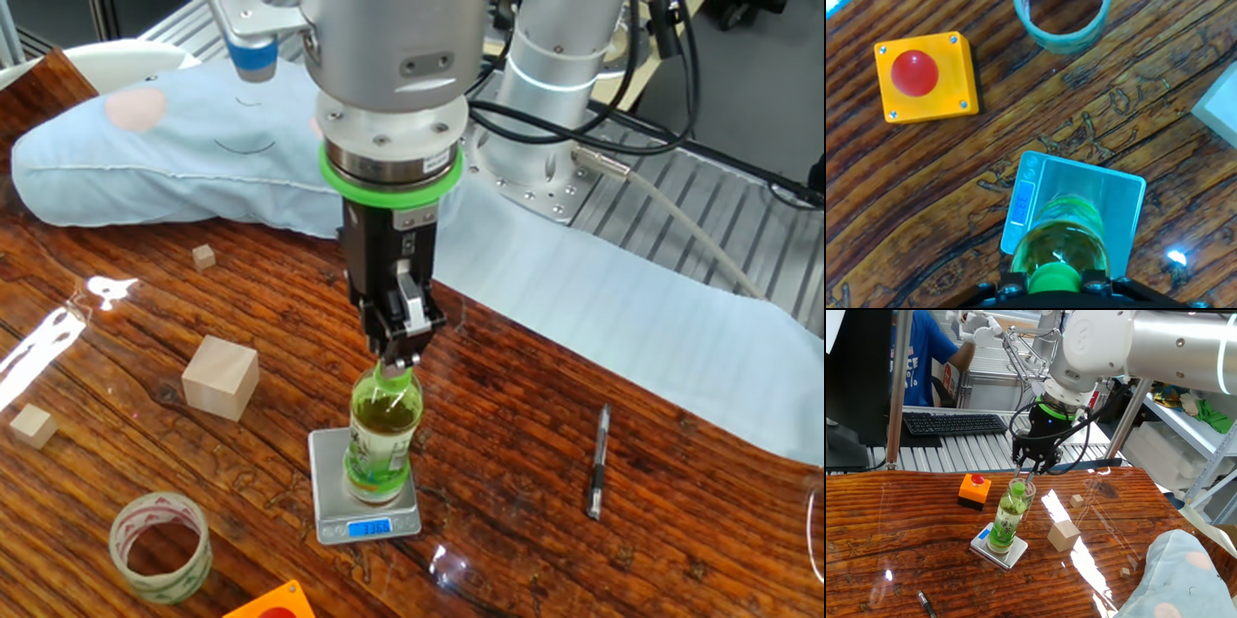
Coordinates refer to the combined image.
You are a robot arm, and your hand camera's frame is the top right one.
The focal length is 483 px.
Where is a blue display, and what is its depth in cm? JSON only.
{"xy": [1021, 205], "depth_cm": 48.0}
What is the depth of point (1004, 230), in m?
0.483
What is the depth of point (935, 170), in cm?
49.4
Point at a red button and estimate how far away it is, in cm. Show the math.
Pixel: (925, 76)
Opposite edges: (914, 49), (914, 96)
Apparent size = 96 - 49 = 47 px
Actual size ~ 3.9 cm
Depth = focal length * actual size / apparent size = 483 * 3.9 / 47 = 40.1 cm
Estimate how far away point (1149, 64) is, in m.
0.479
